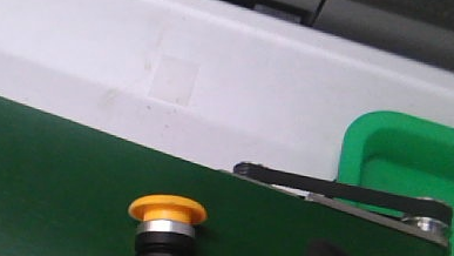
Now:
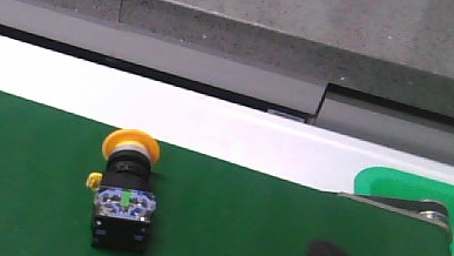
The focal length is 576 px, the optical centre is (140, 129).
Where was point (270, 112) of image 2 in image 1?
[257, 9]
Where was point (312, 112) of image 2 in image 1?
[310, 9]
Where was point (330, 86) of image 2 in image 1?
out of view
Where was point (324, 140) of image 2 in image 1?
[320, 51]
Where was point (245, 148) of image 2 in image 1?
[215, 73]
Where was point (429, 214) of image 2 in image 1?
[427, 223]
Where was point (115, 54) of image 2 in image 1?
out of view
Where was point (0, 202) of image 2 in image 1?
out of view
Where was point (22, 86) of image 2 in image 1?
out of view
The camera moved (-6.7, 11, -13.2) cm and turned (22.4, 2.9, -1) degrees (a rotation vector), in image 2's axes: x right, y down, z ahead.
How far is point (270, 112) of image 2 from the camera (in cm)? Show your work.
Match in image 1: (257, 9)
Lens distortion: small
Corrected for the turn = (257, 9) rotated by (-22.4, -2.9, 1) degrees = (226, 239)
Parallax in y = 239 - 112 = 127 px
Pixels from centre = 239 - 129 = 110 px
Depth = (focal length · move down - pixels from centre · move ahead) / parallax = (576 · 11 - 110 · (-13.2)) / 127 = (6336 - (-1452)) / 127 = 7788 / 127 = 61.3 cm
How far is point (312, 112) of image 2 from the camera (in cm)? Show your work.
Match in image 1: (310, 9)
Lens distortion: small
Corrected for the turn = (310, 9) rotated by (-22.4, -2.9, 1) degrees = (278, 240)
Parallax in y = 240 - 112 = 128 px
Pixels from centre = 240 - 129 = 111 px
Depth = (focal length · move down - pixels from centre · move ahead) / parallax = (576 · 11 - 111 · (-13.2)) / 128 = (6336 - (-1465.2)) / 128 = 7801.2 / 128 = 60.9 cm
